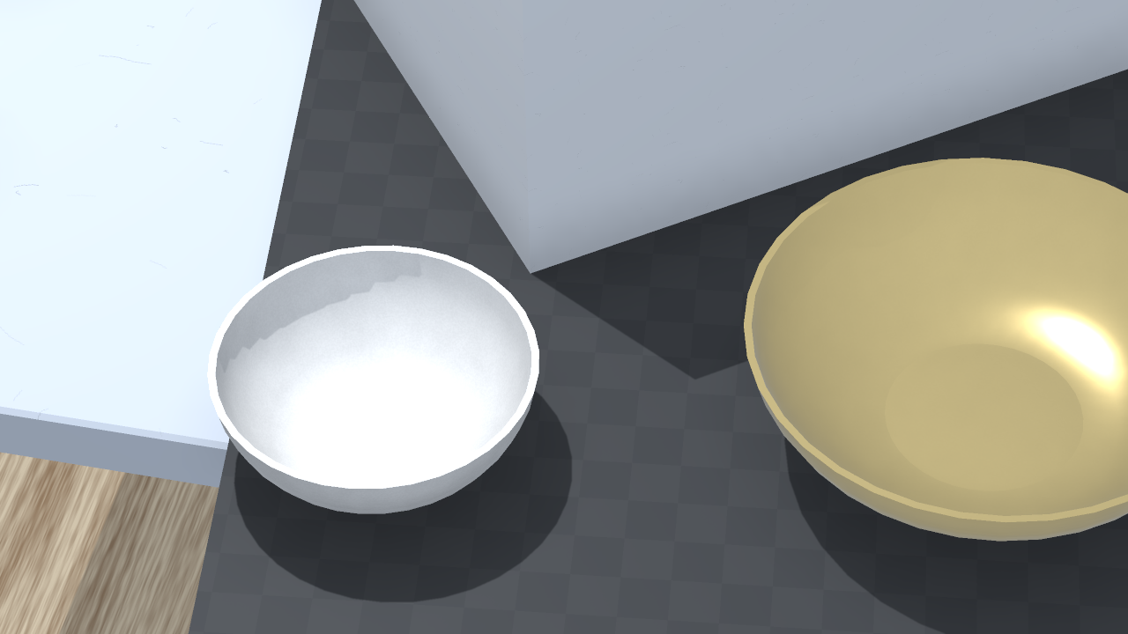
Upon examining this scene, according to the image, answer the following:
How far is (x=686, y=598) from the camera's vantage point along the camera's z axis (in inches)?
49.30

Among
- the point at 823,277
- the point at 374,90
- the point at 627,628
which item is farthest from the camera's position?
the point at 374,90

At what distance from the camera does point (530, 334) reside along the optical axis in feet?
4.210

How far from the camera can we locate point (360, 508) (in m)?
1.246

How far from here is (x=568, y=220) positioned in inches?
53.48

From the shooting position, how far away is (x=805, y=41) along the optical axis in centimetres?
134.8

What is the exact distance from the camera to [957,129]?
4.678 feet

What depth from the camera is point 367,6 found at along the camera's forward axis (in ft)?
4.823

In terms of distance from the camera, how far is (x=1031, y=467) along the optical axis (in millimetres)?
1289

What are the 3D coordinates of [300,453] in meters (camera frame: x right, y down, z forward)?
(-0.102, 0.053, 1.298)

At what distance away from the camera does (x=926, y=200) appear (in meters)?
1.341

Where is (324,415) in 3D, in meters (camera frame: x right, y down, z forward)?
(-0.094, 0.039, 1.312)

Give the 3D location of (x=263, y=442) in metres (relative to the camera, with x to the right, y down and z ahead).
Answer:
(-0.116, 0.048, 1.289)

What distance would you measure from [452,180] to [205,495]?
85.5 centimetres

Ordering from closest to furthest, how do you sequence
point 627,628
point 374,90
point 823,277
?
1. point 627,628
2. point 823,277
3. point 374,90

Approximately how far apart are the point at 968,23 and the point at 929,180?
8.4cm

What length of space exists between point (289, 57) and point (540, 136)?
190mm

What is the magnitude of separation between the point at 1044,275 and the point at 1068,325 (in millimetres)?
23

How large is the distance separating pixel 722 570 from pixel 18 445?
0.291 m

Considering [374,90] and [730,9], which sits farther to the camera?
[374,90]

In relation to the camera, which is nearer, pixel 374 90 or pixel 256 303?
pixel 256 303

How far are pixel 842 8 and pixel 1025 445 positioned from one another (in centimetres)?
19.2
